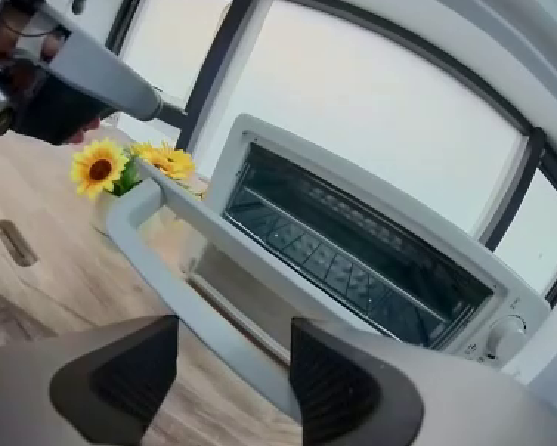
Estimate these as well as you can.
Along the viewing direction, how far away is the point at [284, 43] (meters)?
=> I'd say 0.975 metres.
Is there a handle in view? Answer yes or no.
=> Yes.
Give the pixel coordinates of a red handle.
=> I'd need a view that shows the red handle, and this one doesn't.
